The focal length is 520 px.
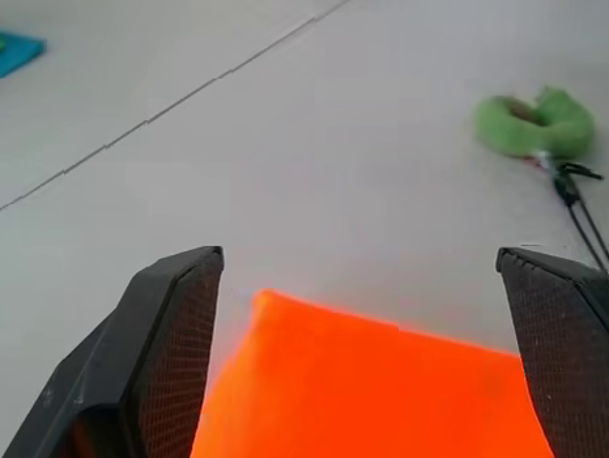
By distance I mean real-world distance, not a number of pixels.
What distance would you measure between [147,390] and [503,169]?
0.268 metres

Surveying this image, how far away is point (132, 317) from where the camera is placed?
7.0cm

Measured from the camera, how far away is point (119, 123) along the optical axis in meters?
0.325

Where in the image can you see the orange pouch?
[367, 436]

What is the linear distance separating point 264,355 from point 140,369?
5.22 inches

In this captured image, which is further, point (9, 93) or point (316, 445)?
point (9, 93)

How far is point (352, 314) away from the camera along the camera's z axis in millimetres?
206

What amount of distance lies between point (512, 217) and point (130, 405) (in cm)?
23.8

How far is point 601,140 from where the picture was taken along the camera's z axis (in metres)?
0.311

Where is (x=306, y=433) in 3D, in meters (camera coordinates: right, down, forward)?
(0.001, 0.068, 0.171)

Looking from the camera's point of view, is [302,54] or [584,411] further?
[302,54]

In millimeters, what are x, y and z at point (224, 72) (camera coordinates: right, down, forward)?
(-58, -113, 376)

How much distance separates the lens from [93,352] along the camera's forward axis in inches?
2.58

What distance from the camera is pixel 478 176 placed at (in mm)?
285

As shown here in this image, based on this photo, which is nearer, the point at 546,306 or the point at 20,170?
the point at 546,306

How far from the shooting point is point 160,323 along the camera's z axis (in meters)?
0.070

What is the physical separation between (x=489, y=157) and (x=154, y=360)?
0.888 ft

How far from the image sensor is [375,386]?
0.599 feet
